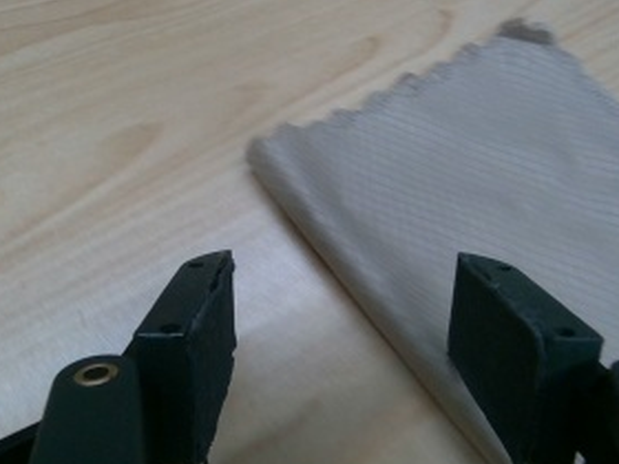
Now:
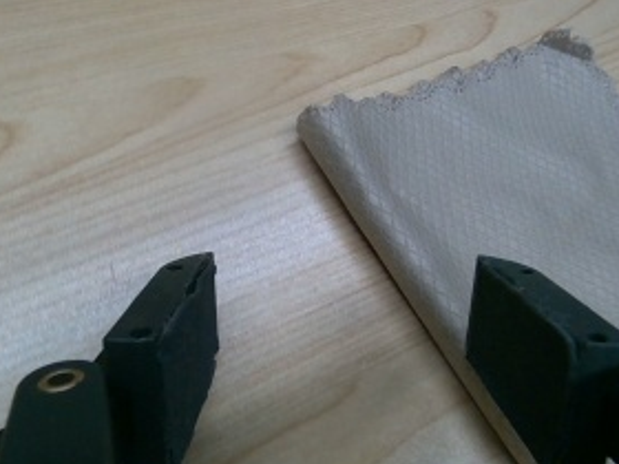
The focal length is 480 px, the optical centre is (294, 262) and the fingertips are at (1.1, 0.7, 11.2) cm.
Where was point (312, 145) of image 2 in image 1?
[262, 174]
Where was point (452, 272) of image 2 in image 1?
[408, 281]
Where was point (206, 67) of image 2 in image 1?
[163, 111]
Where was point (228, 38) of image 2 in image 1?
[183, 80]
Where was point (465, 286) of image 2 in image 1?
[424, 292]
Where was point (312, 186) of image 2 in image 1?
[267, 213]
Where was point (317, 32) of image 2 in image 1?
[268, 60]
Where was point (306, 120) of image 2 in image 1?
[253, 152]
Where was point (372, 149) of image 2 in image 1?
[320, 169]
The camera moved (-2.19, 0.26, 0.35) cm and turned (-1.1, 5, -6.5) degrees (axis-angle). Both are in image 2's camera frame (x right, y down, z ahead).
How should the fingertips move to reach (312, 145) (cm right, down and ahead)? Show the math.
Same point in image 1: (262, 174)
Lens distortion: small
Without the rotation = (262, 174) rotated by (1.1, -5, 6.5) degrees = (230, 158)
Parallax in x = 230 - 312 = -82 px
Pixels from centre = 230 - 294 = -64 px
Depth = (focal length * move right - pixels from centre * move ahead) / parallax = (480 * (-2.19) - (-64) * 0.35) / (-82) = (-1051.2 - (-22.4)) / (-82) = -1028.8 / (-82) = 12.5 cm
Right of the camera = (x - centre x) * depth / focal length = (312 - 294) * 12.5 / 480 = 0.5 cm
Down from the camera = (y - centre y) * depth / focal length = (145 - 262) * 12.5 / 480 = -3.0 cm
Offset = (right, down, depth) - fingertips = (0.5, -3.0, 12.5) - (1.1, 0.7, 11.2) = (-0.6, -3.7, 1.3) cm
Would the fingertips close on that exact spot? no
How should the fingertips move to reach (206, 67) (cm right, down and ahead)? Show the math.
Same point in image 1: (163, 111)
Lens distortion: small
Without the rotation = (163, 111) rotated by (1.1, -5, 6.5) degrees = (135, 80)
Parallax in x = 135 - 206 = -71 px
Pixels from centre = 135 - 294 = -159 px
Depth = (focal length * move right - pixels from centre * move ahead) / parallax = (480 * (-2.19) - (-159) * 0.35) / (-71) = (-1051.2 - (-55.65)) / (-71) = -995.55 / (-71) = 14.0 cm
Right of the camera = (x - centre x) * depth / focal length = (206 - 294) * 14.0 / 480 = -2.6 cm
Down from the camera = (y - centre y) * depth / focal length = (67 - 262) * 14.0 / 480 = -5.7 cm
Offset = (right, down, depth) - fingertips = (-2.6, -5.7, 14.0) - (1.1, 0.7, 11.2) = (-3.7, -6.4, 2.8) cm
Would the fingertips close on that exact spot? no
